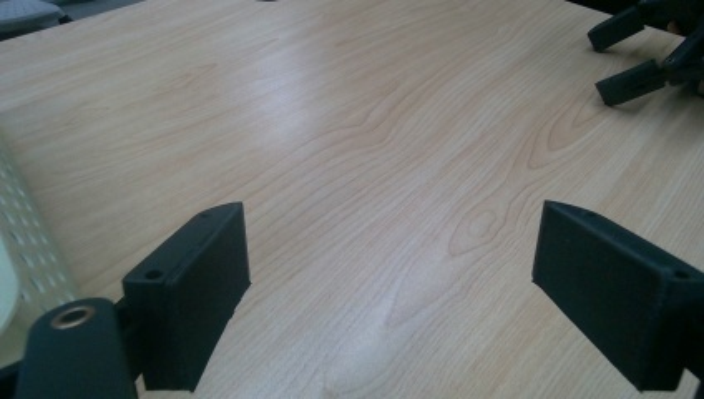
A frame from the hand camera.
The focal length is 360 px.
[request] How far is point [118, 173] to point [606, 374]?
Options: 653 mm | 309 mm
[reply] 309 mm
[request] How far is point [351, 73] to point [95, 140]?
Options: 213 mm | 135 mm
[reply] 213 mm
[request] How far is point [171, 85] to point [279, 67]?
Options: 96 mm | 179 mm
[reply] 96 mm
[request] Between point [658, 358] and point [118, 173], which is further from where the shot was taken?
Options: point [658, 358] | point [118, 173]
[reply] point [118, 173]
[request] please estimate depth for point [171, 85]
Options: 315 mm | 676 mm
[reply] 315 mm
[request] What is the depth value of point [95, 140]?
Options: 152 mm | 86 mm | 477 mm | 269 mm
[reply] 269 mm
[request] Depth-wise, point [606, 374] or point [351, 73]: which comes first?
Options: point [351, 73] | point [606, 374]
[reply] point [606, 374]
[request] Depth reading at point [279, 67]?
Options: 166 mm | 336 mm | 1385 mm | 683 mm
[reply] 336 mm
